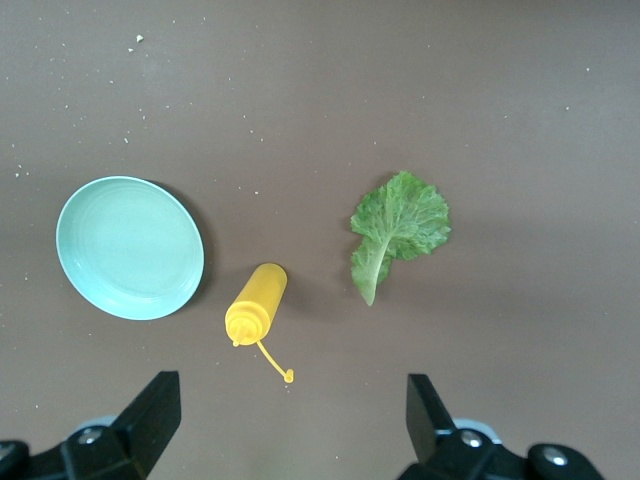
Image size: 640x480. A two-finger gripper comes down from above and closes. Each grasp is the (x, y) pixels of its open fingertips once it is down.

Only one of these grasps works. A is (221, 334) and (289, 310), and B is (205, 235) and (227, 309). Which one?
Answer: A

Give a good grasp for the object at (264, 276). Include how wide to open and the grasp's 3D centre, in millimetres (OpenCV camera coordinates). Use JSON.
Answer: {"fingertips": [[222, 301], [279, 328]], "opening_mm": 68, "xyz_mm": [-76, 78, 414]}

